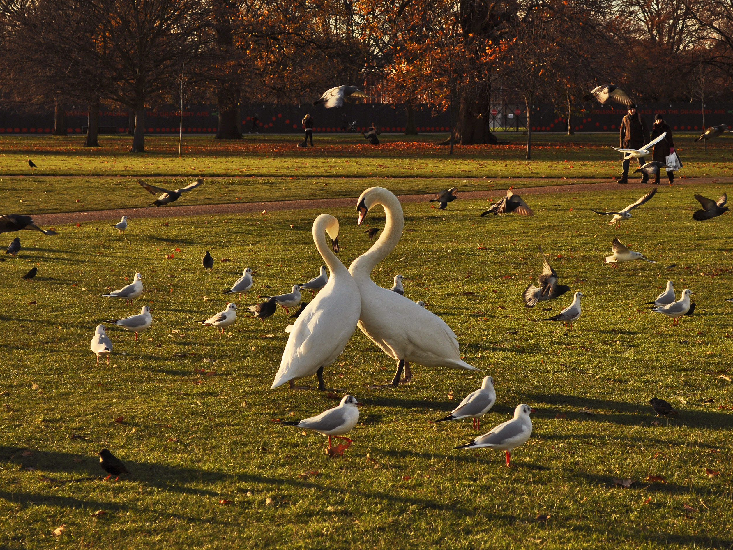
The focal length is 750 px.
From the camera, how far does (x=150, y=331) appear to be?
855 centimetres

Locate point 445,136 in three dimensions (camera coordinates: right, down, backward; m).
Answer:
(6.26, -10.99, -59.60)

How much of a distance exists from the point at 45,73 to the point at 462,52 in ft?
73.2

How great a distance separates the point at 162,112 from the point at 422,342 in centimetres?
7472

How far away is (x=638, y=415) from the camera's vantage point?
5956 mm

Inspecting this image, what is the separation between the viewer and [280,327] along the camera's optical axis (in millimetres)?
8929

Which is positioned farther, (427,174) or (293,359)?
(427,174)

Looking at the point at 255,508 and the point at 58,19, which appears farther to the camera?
the point at 58,19

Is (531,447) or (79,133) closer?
(531,447)

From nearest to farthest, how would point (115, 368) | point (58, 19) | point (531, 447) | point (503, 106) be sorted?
point (531, 447) < point (115, 368) < point (58, 19) < point (503, 106)

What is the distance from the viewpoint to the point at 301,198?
20.7 m

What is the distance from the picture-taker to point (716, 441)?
5.41 m

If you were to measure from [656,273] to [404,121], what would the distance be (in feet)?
211

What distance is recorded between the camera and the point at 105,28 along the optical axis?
1611 inches

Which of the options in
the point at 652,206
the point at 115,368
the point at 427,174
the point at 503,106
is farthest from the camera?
the point at 503,106

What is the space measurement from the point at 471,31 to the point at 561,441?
39.3m

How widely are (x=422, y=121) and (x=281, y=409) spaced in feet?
233

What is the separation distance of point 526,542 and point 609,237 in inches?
437

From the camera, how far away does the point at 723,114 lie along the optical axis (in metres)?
70.9

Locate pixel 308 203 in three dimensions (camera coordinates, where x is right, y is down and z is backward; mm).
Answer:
(-1516, -1880, -19755)

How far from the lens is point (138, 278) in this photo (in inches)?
373

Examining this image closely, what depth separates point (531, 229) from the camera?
611 inches

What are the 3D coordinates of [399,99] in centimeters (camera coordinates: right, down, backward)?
(249, -1340, -5737)
